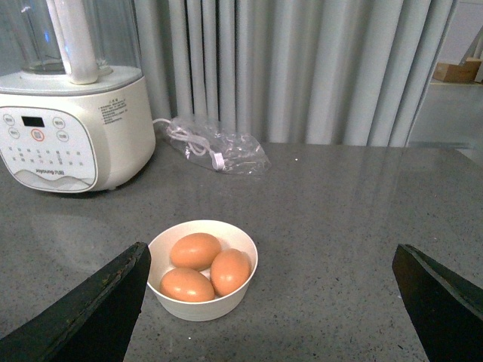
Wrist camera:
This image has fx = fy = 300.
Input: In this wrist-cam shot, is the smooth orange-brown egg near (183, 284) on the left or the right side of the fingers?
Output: left
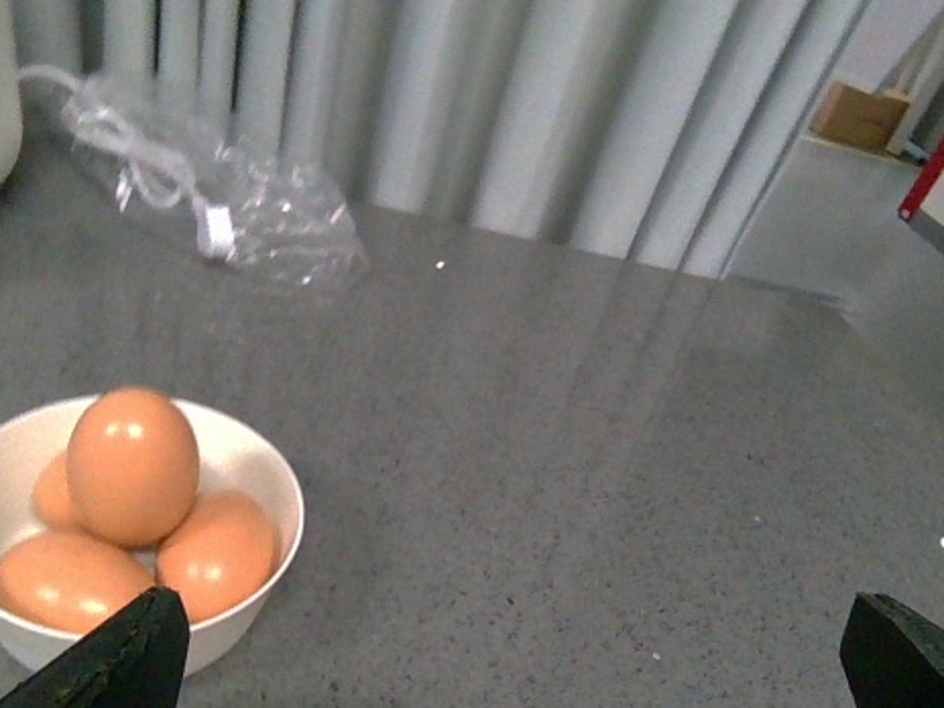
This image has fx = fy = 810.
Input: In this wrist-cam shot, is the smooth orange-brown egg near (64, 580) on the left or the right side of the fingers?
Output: left
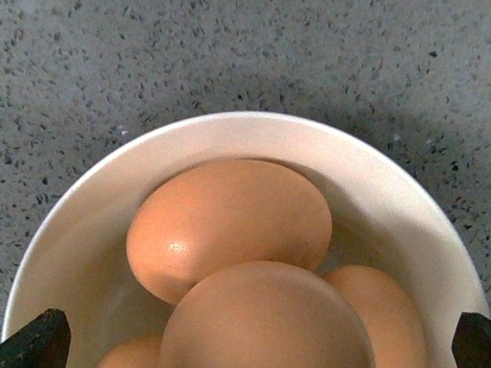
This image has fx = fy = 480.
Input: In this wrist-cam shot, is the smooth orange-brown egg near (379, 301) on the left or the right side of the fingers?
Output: right
